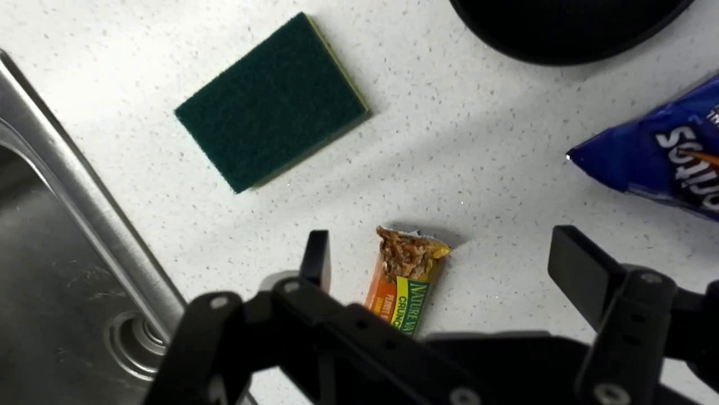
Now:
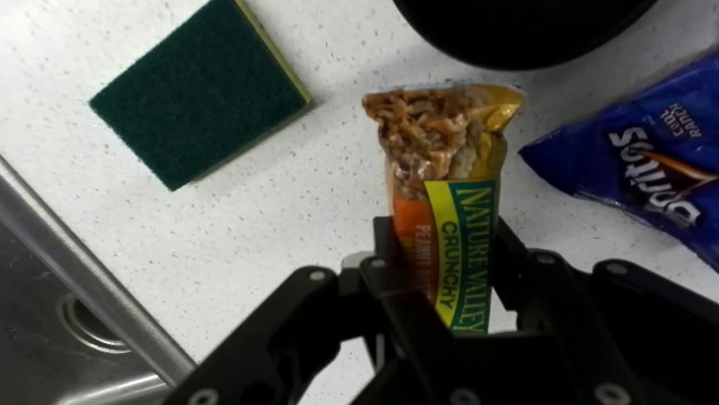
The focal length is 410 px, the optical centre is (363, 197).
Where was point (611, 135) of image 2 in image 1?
[658, 136]
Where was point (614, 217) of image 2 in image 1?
[667, 226]
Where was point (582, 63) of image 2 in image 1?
[624, 72]
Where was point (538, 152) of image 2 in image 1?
[587, 154]
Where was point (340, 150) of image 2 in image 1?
[393, 157]
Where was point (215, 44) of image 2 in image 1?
[289, 57]
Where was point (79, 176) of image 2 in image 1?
[154, 183]
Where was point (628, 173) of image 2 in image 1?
[678, 175]
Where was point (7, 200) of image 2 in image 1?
[87, 205]
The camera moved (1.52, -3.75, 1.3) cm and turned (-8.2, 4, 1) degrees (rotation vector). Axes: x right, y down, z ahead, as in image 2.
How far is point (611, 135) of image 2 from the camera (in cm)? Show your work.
Same point in image 1: (658, 136)
Lens distortion: small
Corrected for the turn = (658, 136) rotated by (8.2, -4, -1) degrees = (624, 74)
Disparity in y = 74 - 135 = -61 px
Pixels from centre = 74 - 197 = -123 px
Depth = (focal length * move down - pixels from centre * move ahead) / disparity = (410 * (-3.75) - (-123) * 1.3) / (-61) = (-1537.5 - (-159.9)) / (-61) = -1377.6 / (-61) = 22.6 cm
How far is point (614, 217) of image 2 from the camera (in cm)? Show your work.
Same point in image 1: (667, 226)
Lens distortion: small
Corrected for the turn = (667, 226) rotated by (8.2, -4, -1) degrees = (625, 162)
Disparity in y = 162 - 217 = -55 px
Pixels from centre = 162 - 197 = -35 px
Depth = (focal length * move down - pixels from centre * move ahead) / disparity = (410 * (-3.75) - (-35) * 1.3) / (-55) = (-1537.5 - (-45.5)) / (-55) = -1492 / (-55) = 27.1 cm
